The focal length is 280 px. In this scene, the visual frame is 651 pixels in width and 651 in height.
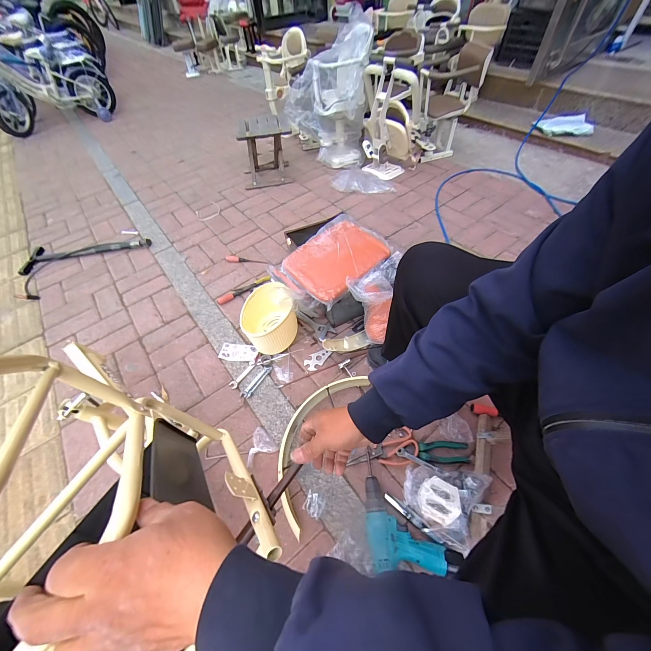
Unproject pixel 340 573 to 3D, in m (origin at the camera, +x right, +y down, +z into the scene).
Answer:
(0.011, 0.174, 0.200)

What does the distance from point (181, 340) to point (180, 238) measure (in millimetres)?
642

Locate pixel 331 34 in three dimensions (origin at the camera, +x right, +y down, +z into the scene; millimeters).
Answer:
(31, -1582, 1547)

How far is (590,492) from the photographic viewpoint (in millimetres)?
187

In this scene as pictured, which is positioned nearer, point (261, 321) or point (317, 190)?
point (261, 321)

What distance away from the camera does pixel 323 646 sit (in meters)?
0.157

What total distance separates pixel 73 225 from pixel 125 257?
50.0 cm

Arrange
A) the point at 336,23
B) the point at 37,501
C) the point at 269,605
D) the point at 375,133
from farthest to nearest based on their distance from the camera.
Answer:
the point at 336,23, the point at 375,133, the point at 37,501, the point at 269,605

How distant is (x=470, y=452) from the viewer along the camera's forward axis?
0.736 m

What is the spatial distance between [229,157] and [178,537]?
2.130 metres

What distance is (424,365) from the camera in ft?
1.251

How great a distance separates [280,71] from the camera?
1.916m

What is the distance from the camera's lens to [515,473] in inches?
17.00

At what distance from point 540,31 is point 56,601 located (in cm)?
272.1

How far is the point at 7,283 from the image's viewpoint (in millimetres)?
1239

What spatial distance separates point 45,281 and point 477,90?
2.314 m

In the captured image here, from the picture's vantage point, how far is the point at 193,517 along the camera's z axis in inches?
9.31

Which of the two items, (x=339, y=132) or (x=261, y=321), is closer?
(x=261, y=321)

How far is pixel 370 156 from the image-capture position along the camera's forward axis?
154.9 centimetres

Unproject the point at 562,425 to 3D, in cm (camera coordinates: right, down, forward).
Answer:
(19.3, 8.1, 23.2)

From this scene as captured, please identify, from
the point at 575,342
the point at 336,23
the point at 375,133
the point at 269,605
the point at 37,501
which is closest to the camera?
the point at 269,605

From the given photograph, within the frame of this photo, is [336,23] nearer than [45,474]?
No

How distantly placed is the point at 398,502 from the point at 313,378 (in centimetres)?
41.0
